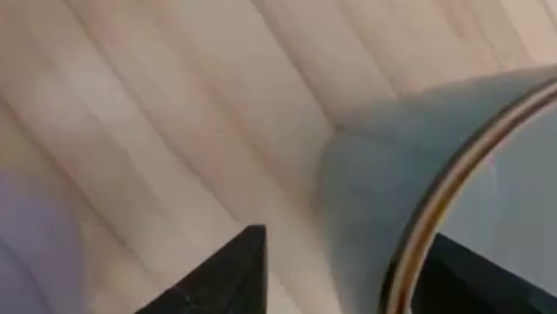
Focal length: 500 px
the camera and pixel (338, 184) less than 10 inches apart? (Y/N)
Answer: Y
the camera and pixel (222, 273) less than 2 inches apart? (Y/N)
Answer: N
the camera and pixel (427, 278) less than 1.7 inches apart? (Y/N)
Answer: N
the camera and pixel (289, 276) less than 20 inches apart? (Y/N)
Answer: Y
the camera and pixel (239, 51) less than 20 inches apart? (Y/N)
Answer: Y
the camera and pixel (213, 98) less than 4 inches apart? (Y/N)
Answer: N
